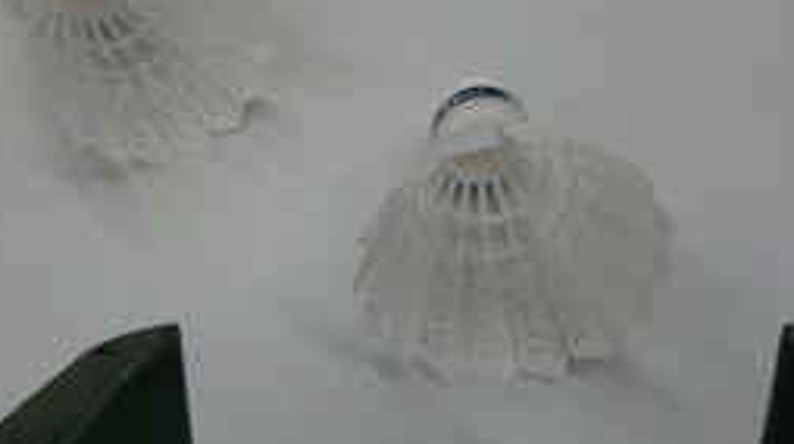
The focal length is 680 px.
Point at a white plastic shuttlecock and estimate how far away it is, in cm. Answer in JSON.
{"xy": [192, 54], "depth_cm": 21.1}
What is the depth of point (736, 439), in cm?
15.4
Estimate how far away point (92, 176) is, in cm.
18.7
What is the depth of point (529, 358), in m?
0.163
